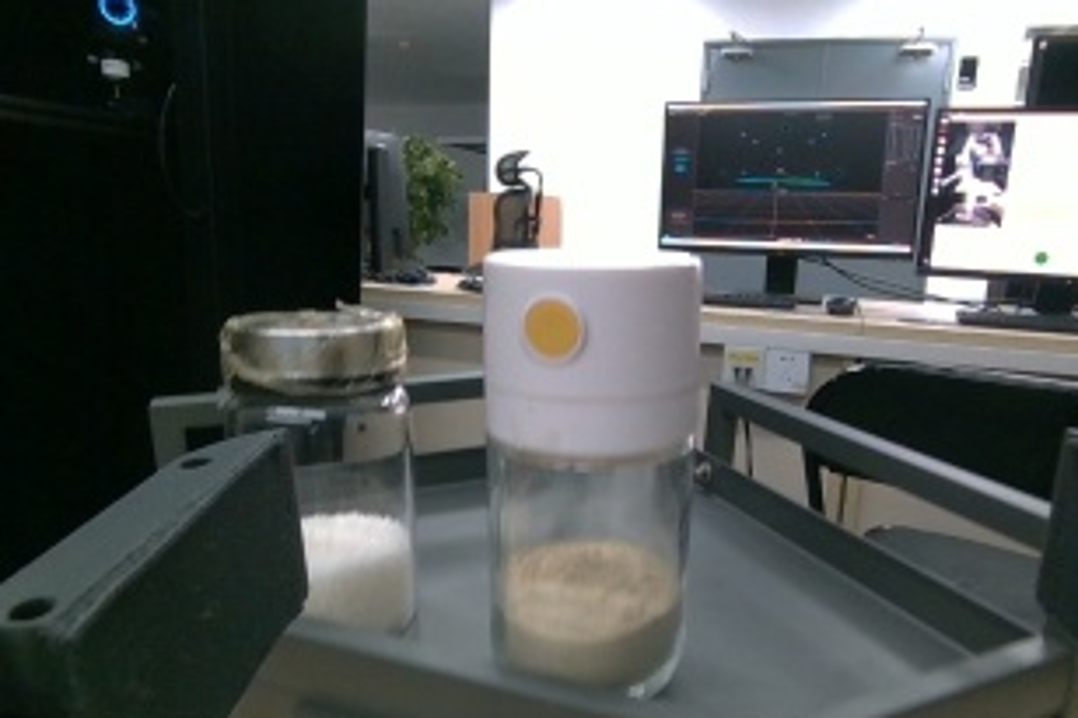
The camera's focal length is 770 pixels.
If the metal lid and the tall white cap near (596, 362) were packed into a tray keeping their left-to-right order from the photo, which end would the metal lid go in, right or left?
left
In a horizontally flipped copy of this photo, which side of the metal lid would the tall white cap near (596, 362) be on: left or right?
left
